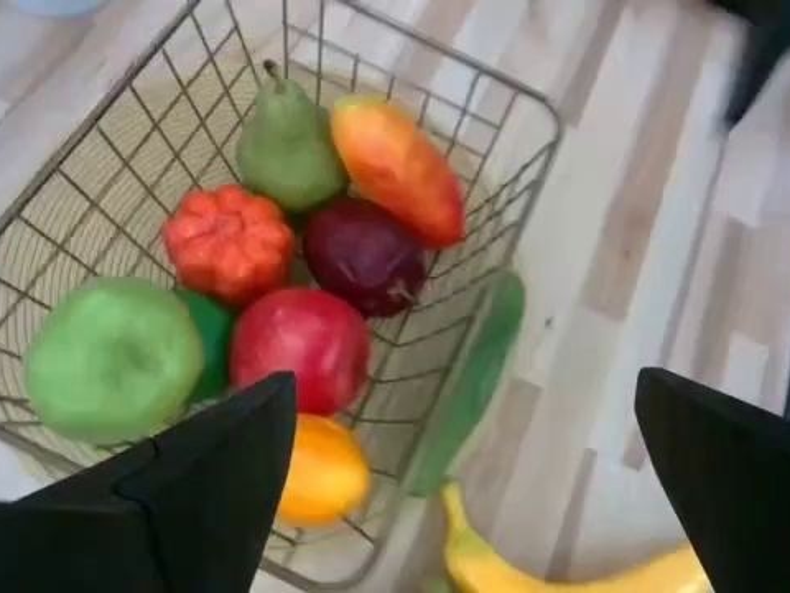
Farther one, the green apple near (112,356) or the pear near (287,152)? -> pear
